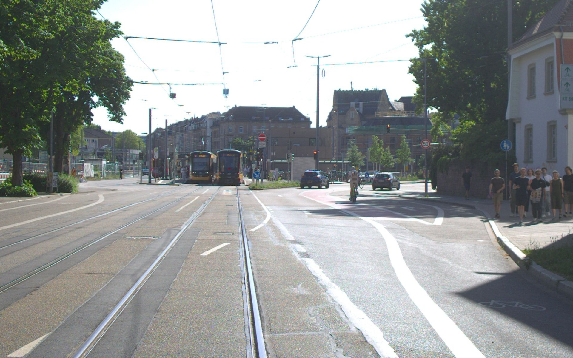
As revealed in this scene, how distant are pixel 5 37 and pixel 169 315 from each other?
103 feet

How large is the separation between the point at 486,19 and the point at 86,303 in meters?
56.6

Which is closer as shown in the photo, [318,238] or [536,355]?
[536,355]

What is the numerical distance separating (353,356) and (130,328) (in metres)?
2.43

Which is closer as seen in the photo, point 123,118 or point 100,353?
point 100,353

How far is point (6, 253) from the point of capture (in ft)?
58.6

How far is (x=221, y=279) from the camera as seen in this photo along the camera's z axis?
1414 cm

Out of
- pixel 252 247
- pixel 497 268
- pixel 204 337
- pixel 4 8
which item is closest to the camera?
pixel 204 337

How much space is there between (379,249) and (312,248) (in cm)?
174

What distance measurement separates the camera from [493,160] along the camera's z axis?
5752 cm

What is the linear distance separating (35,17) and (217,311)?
29917 mm

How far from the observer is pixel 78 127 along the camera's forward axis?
217 ft

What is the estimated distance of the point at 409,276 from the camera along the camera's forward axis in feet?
51.3

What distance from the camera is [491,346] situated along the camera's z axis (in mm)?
8998

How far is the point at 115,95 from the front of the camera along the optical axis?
69.7 m

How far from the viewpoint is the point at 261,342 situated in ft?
30.3

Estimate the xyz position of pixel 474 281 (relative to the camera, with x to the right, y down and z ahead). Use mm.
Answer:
(2866, 1594, 15480)

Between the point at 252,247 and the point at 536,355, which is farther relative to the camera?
the point at 252,247

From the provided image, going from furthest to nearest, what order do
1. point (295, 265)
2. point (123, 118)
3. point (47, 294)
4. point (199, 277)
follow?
point (123, 118), point (295, 265), point (199, 277), point (47, 294)

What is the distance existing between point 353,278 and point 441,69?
5558 cm

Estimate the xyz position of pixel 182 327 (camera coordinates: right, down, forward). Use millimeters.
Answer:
(-985, 1449, 9833)

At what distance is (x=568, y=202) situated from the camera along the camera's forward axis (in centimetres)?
3419

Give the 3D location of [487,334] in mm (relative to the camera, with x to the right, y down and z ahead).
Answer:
(1902, 1484, 9593)
